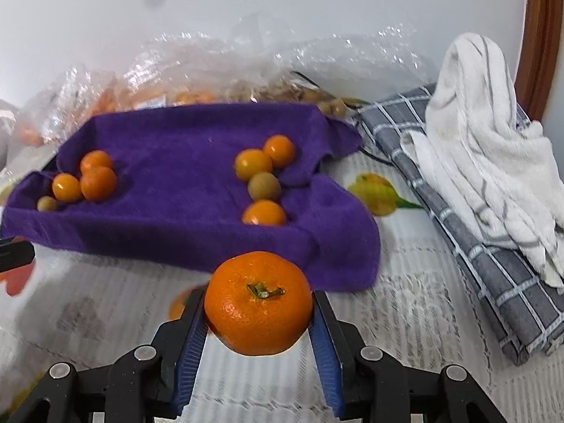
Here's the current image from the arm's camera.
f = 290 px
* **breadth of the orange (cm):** 4.0
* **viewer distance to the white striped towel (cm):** 17.2
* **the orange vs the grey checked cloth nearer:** orange
